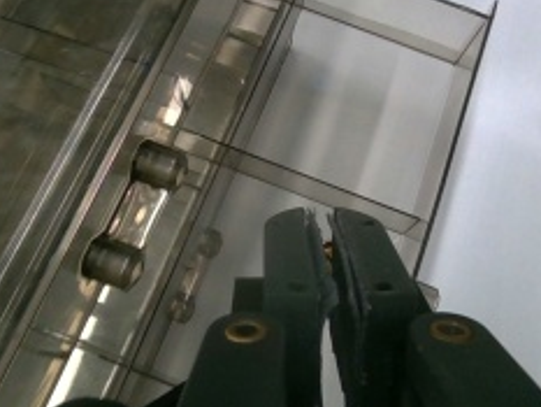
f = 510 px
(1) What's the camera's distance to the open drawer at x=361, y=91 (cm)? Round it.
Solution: 22 cm
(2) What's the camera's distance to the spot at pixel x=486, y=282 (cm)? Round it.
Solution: 20 cm
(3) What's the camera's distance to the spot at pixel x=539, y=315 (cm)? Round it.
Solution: 19 cm
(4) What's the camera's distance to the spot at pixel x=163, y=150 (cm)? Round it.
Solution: 12 cm
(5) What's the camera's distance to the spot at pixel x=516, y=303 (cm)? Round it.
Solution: 20 cm
